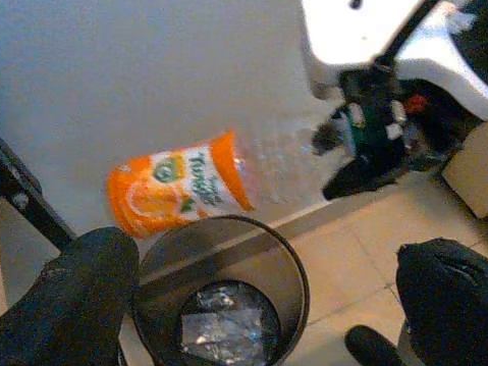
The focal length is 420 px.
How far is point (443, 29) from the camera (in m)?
0.180
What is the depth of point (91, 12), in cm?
34.6
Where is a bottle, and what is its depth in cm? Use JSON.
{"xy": [181, 189], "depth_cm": 27.2}
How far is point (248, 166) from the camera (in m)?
0.263
